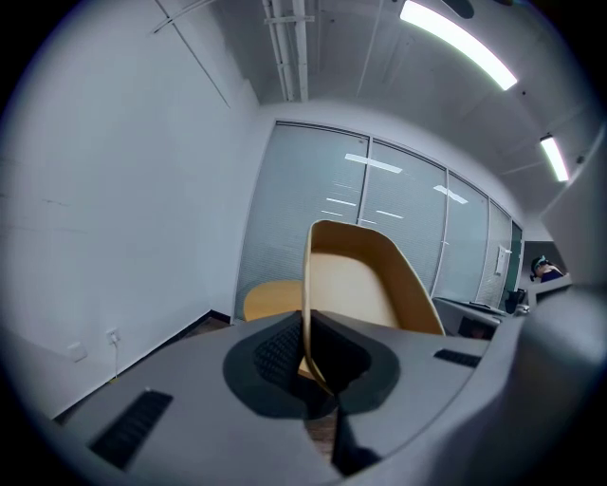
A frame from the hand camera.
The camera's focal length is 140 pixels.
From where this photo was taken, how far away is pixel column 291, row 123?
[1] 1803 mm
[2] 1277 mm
2
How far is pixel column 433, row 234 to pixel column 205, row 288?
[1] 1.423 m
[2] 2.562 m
2
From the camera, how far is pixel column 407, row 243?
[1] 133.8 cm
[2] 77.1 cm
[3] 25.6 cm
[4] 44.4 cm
1
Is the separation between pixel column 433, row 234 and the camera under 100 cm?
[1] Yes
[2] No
2
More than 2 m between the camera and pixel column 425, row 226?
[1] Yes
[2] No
2
